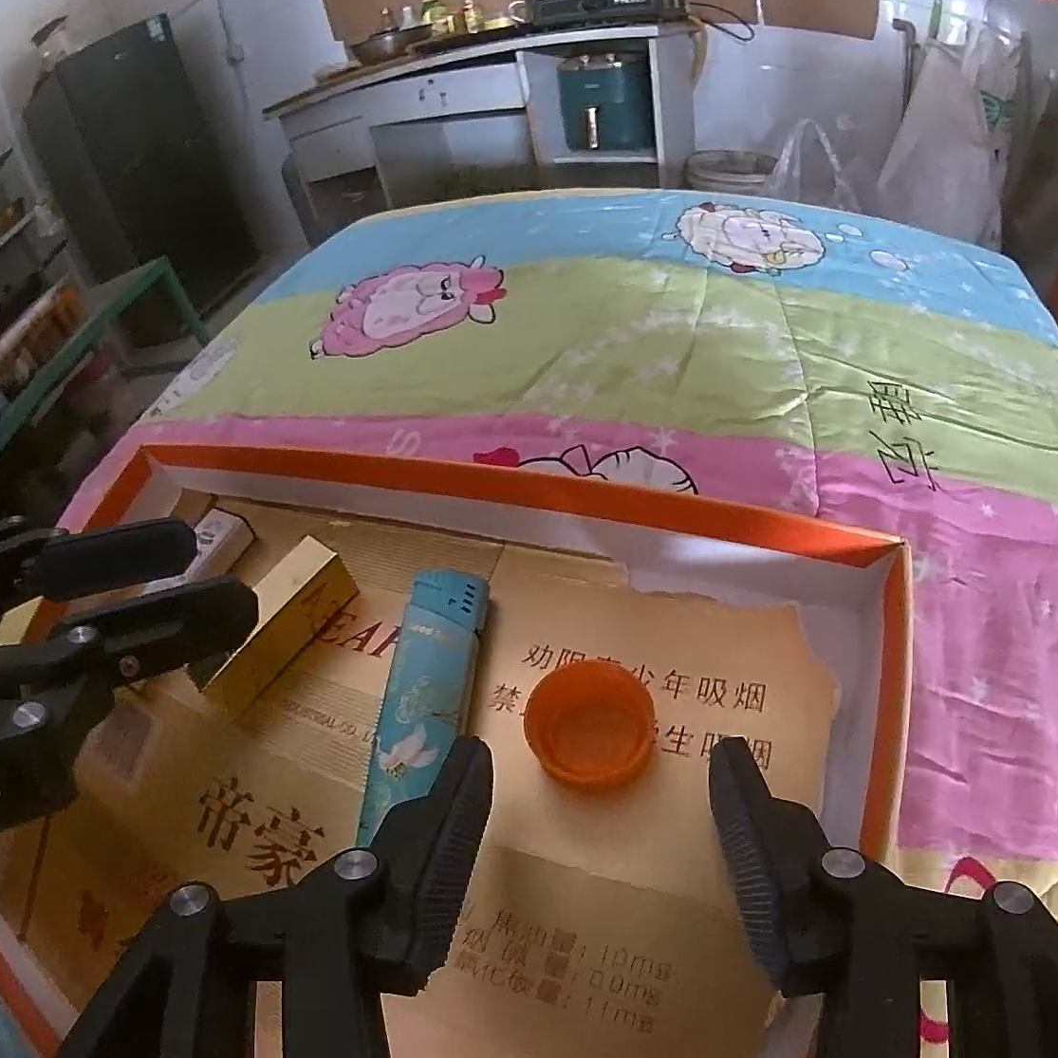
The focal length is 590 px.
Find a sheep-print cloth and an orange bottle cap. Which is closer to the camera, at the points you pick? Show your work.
Sheep-print cloth: pixel (806, 349), depth ≈ 22.5 cm
Orange bottle cap: pixel (586, 717), depth ≈ 14.3 cm
Depths: 14.3 < 22.5
Answer: orange bottle cap
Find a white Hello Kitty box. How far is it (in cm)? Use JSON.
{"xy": [221, 532], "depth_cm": 18.6}
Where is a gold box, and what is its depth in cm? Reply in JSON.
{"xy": [284, 624], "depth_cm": 15.7}
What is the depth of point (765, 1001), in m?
0.103
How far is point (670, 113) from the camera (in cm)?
106.8
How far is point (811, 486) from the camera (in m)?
0.184
